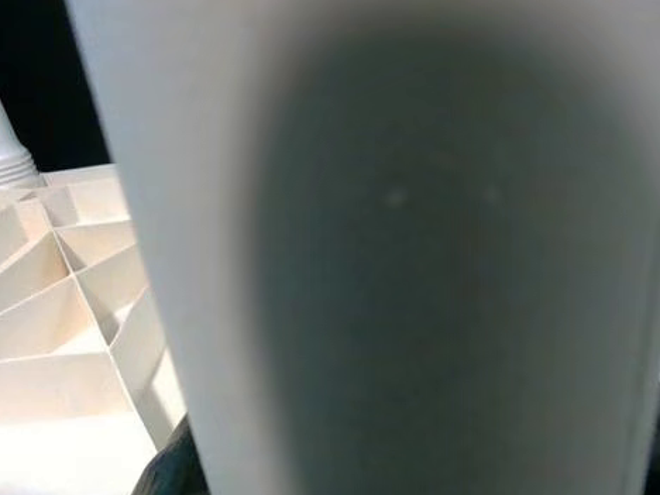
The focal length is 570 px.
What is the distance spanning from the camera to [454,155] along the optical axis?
39 millimetres

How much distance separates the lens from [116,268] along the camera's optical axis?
32.5cm

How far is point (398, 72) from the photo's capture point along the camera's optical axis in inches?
1.48

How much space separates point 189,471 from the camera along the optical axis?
2.46 inches

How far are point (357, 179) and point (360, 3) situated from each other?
1.1 centimetres

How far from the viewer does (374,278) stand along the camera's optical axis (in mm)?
43

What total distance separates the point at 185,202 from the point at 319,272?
0.012 metres

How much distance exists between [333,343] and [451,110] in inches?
0.77

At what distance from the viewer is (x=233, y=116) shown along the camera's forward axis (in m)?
0.040

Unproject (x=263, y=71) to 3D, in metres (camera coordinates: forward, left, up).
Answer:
(0.038, 0.004, 0.012)

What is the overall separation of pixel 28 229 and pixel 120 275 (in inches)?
4.64

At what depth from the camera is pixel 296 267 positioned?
4.3 centimetres

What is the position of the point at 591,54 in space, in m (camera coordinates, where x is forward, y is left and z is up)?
(0.039, -0.018, 0.013)

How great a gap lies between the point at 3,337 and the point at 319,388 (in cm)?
26.8

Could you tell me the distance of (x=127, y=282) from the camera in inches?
12.56

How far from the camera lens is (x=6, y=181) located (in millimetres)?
462

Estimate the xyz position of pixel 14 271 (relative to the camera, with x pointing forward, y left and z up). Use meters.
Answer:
(0.317, 0.173, -0.013)

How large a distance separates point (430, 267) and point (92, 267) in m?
0.313
